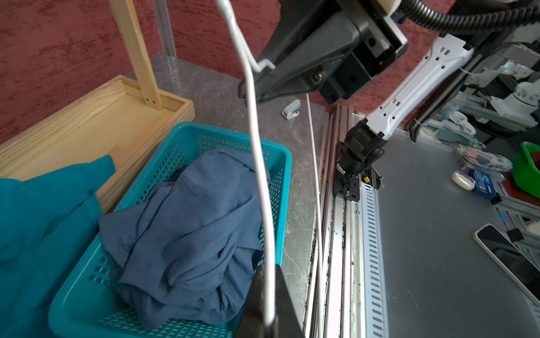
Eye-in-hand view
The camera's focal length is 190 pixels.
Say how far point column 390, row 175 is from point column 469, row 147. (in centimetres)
40.9 centimetres.
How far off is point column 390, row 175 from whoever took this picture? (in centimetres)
58.5 centimetres.
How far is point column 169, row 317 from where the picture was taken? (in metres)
0.222 metres.
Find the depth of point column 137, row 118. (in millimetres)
537 millimetres.
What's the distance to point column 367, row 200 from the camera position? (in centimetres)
51.3 centimetres.
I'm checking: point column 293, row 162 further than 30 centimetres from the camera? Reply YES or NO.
YES.
